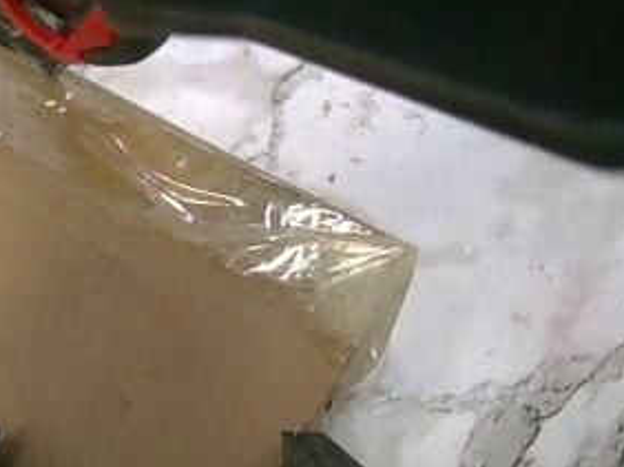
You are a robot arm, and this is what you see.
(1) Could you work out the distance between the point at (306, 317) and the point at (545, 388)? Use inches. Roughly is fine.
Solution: about 4 in
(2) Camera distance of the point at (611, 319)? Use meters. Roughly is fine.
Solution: about 0.24 m
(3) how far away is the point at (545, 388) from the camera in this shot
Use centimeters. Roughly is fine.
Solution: about 23 cm
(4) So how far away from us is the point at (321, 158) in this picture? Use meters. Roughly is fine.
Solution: about 0.25 m
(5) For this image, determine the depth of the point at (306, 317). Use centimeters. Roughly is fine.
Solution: about 16 cm
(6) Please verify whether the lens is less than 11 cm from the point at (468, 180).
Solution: nope
